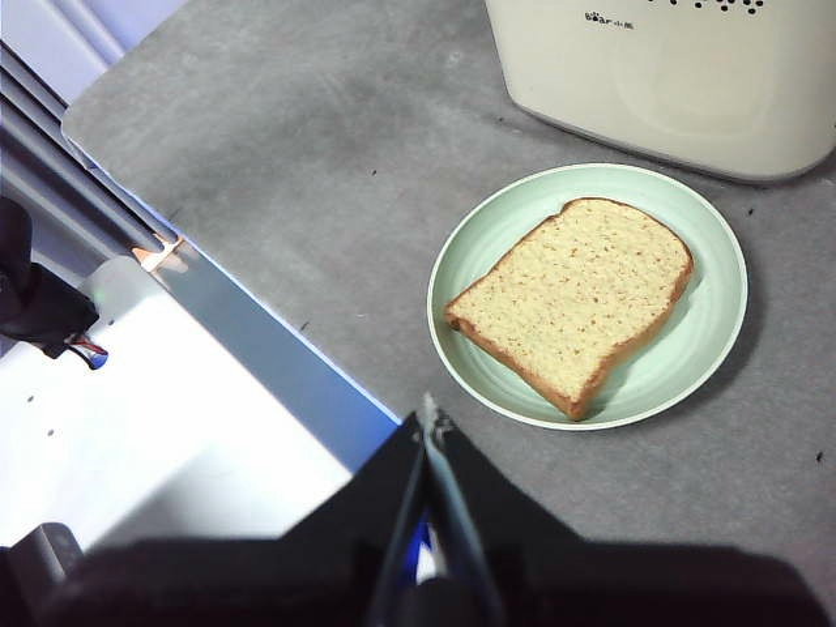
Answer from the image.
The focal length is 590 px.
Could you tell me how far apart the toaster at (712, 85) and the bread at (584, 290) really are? Somewhere around 136 mm.
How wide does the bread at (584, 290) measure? About 139 mm.
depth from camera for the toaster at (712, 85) Around 336 mm.
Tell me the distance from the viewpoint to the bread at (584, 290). Maybe 375 mm.
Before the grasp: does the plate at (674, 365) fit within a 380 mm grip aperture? Yes.
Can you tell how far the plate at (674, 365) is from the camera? Its depth is about 351 mm.
